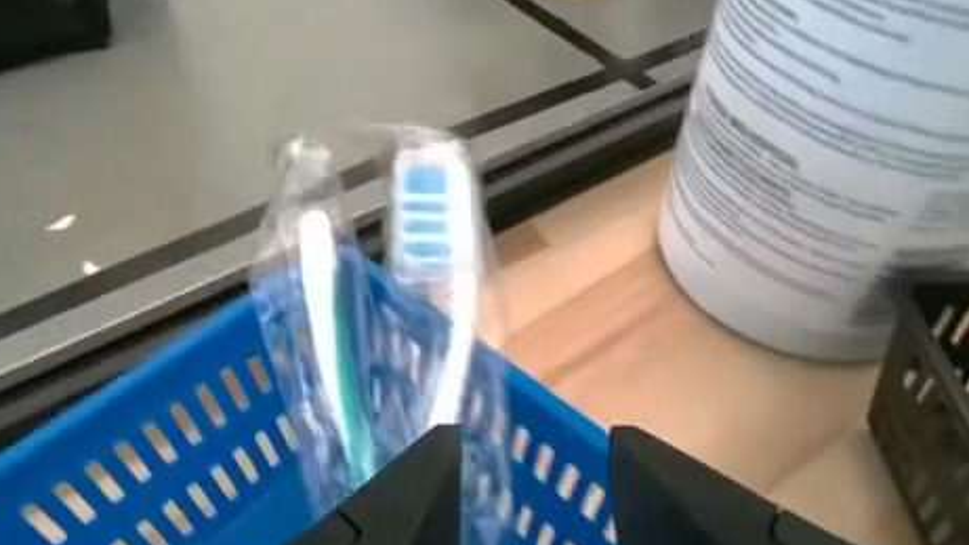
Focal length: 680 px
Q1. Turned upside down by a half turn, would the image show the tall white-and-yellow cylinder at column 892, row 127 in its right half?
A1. No

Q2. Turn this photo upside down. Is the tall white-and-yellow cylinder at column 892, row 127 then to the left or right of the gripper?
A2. Left

